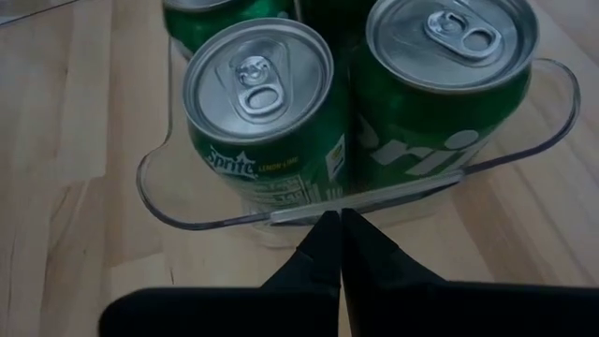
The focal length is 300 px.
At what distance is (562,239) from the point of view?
0.18 m

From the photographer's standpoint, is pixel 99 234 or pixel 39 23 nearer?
pixel 99 234

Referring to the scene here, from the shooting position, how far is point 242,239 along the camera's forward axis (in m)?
0.21

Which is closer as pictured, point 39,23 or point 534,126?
point 534,126

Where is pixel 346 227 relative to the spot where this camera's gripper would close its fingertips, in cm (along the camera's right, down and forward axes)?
(0.2, -0.2, -2.2)

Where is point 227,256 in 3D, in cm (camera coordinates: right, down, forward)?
(-5.1, 5.9, 21.0)

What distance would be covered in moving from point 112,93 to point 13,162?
0.10 meters

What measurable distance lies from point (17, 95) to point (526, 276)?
0.46 meters

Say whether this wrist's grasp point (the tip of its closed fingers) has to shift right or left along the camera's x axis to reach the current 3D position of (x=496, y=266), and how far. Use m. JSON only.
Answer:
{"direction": "right", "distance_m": 0.109}

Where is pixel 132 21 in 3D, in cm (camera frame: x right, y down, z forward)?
(-18.6, -16.4, 33.0)

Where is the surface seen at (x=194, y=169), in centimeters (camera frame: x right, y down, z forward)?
(-8.5, 0.0, 24.2)

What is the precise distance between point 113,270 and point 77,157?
0.11 meters

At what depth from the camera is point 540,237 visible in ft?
0.61

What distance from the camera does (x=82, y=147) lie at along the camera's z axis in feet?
0.88

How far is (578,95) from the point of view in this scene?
0.722 feet

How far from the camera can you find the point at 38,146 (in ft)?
0.90

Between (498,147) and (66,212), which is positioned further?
(66,212)

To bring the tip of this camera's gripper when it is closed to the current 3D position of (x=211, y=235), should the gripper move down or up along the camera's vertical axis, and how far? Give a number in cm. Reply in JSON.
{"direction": "down", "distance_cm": 2.8}

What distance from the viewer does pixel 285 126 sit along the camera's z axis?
3.97 inches

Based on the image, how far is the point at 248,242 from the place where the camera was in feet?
0.69

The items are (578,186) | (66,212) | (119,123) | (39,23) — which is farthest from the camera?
(39,23)

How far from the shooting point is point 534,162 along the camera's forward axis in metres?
0.21

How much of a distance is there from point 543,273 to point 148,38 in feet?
1.27

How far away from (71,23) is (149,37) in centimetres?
11.1

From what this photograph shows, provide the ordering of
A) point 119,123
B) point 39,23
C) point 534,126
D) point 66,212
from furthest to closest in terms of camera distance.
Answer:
point 39,23 → point 119,123 → point 66,212 → point 534,126

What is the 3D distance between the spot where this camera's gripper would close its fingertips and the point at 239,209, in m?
0.13

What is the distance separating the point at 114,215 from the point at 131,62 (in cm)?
16.1
